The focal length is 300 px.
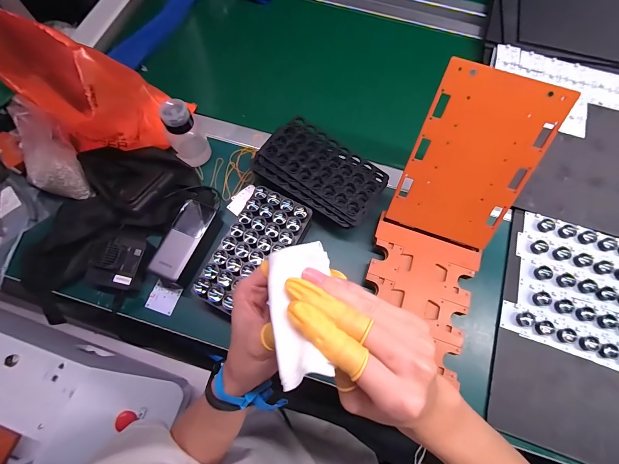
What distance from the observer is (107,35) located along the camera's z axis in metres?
0.685

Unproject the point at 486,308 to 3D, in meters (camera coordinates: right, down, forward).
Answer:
(0.287, 0.125, 0.492)

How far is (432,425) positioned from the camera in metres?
0.239

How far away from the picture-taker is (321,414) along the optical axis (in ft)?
1.817

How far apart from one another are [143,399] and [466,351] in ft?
1.708

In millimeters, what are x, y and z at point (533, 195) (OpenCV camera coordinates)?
(406, -66, 549)

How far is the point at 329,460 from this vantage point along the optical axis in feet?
1.507

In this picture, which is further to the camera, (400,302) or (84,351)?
(84,351)

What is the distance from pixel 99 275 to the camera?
18.32 inches

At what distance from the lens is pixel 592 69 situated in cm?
62.5

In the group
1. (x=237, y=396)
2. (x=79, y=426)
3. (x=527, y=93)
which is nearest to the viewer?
(x=237, y=396)

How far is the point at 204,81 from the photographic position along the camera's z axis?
117.7cm

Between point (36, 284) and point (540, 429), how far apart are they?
78.7 cm

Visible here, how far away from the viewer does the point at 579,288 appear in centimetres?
49.3

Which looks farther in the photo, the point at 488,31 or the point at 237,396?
the point at 488,31

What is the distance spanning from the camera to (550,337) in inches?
18.33

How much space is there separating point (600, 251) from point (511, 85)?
349 millimetres

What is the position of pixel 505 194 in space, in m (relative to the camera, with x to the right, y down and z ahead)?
(0.281, -0.054, 0.434)

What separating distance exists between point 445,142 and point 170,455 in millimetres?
519

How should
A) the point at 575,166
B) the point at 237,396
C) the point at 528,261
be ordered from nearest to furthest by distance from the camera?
the point at 237,396 < the point at 528,261 < the point at 575,166

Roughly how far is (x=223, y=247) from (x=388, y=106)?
0.806m

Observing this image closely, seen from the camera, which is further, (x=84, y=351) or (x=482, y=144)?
(x=84, y=351)

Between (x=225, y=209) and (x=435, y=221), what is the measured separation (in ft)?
1.153
